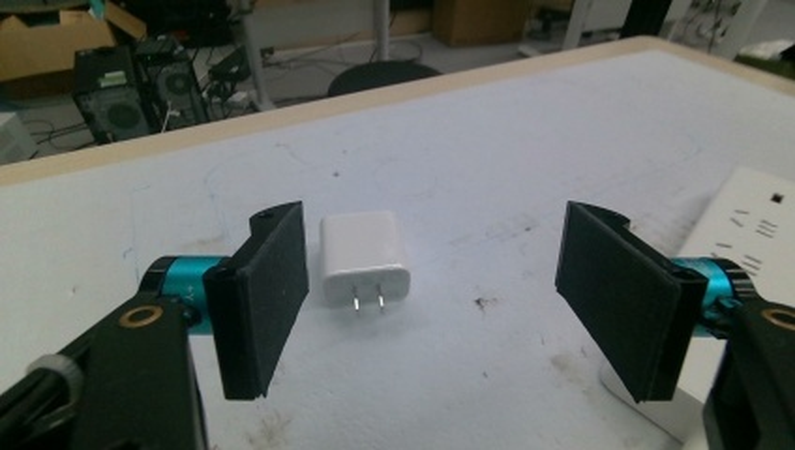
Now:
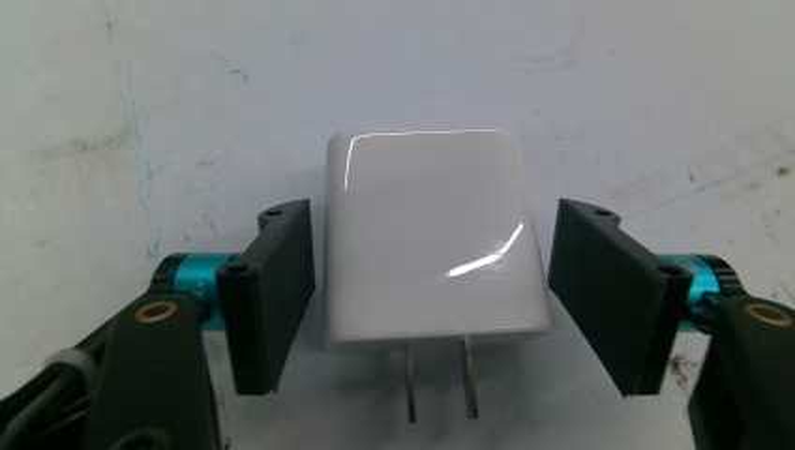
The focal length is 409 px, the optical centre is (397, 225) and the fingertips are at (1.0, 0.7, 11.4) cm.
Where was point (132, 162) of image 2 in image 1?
[226, 247]
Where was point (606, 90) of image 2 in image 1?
[447, 204]
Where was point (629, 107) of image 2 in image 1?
[457, 210]
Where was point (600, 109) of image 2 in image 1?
[445, 212]
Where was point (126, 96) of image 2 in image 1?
[222, 222]
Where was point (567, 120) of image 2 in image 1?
[429, 217]
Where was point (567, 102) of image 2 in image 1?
[429, 210]
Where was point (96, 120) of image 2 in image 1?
[208, 232]
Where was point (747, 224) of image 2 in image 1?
[511, 249]
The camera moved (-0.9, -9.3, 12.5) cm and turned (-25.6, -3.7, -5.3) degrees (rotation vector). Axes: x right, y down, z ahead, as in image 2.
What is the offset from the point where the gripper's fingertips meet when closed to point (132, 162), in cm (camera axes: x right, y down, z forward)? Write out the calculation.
Match in image 1: (226, 247)
Lens distortion: small
With the camera's turn undone = (226, 247) rotated by (25.6, 3.7, 5.3) degrees = (251, 41)
Disparity in y = 41 − 162 = -121 px
Pixels from centre = 41 − 225 = -184 px
Depth = (focal length × move down − pixels from centre × move ahead) / disparity = (409 × (-9.3) − (-184) × 12.5) / (-121) = (-3803.7 − (-2300)) / (-121) = -1503.7 / (-121) = 12.4 cm
Right of the camera ≈ -8.2 cm
Down from the camera ≈ -1.9 cm
Offset = (right, down, depth) − fingertips = (-8.2, -1.9, 12.4) − (1.0, 0.7, 11.4) = (-9.2, -2.6, 1.0) cm
Between the fingers? no
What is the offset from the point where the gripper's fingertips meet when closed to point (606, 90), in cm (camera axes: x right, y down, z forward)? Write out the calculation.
Match in image 1: (447, 204)
Lens distortion: small
With the camera's turn undone = (447, 204) rotated by (25.6, 3.7, 5.3) degrees = (494, 9)
Disparity in x = 494 − 606 = -112 px
Pixels from centre = 494 − 397 = 97 px
Depth = (focal length × move right − pixels from centre × move ahead) / disparity = (409 × (-0.9) − 97 × 12.5) / (-112) = (-368.1 − 1212.5) / (-112) = -1580.6 / (-112) = 14.1 cm
Right of the camera = (x − centre x) × depth / focal length = (606 − 397) × 14.1 / 409 = 7.2 cm
Down from the camera = (y − centre y) × depth / focal length = (90 − 225) × 14.1 / 409 = -4.7 cm
Offset = (right, down, depth) − fingertips = (7.2, -4.7, 14.1) − (1.0, 0.7, 11.4) = (6.2, -5.4, 2.7) cm
Between the fingers? no
